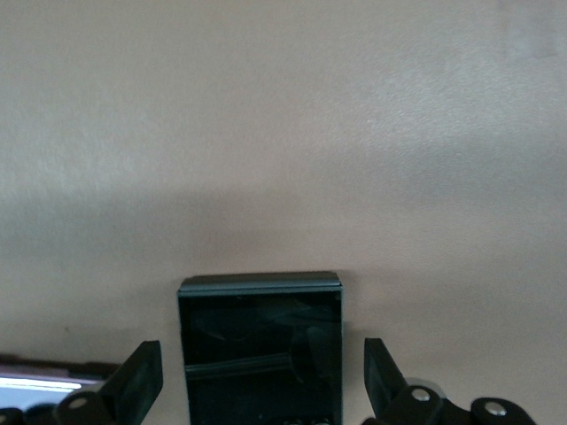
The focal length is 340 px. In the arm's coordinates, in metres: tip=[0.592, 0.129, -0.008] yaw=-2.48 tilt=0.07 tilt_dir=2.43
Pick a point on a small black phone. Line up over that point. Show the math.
Small black phone: pixel (260, 344)
Where the gripper would land: (264, 346)
Offset right in the image ≈ -0.001 m
Offset up in the image ≈ 0.008 m
Image right, in the arm's axes = (cos(yaw), sin(yaw)) = (cos(-2.48), sin(-2.48)) = (-0.789, -0.614)
Image up, in the arm's axes = (-sin(yaw), cos(yaw)) = (0.614, -0.789)
Move = offset right × image right + offset up × image up = -0.001 × (-0.789, -0.614) + 0.008 × (0.614, -0.789) = (0.006, -0.006) m
Target = tip + move = (0.592, 0.129) + (0.006, -0.006) = (0.598, 0.123) m
Distance to move = √(0.006² + (-0.006)²) = 0.008 m
Lined up before moving (within 0.02 m)? 0.008 < 0.02, so yes
